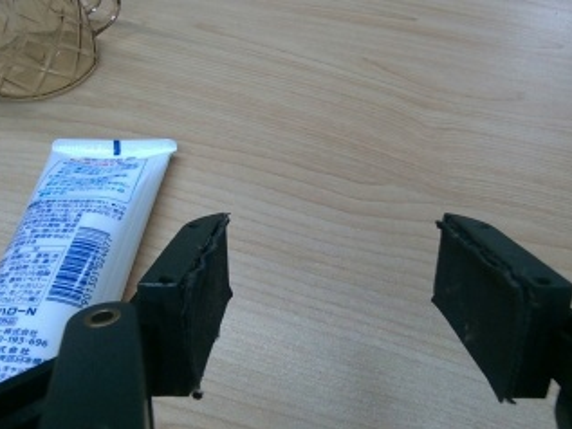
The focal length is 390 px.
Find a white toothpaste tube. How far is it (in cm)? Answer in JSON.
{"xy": [62, 273], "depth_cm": 13.1}
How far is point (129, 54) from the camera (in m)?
0.248
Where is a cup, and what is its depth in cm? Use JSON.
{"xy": [22, 40], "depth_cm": 20.4}
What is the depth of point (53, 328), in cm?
12.0
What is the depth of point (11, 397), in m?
0.060
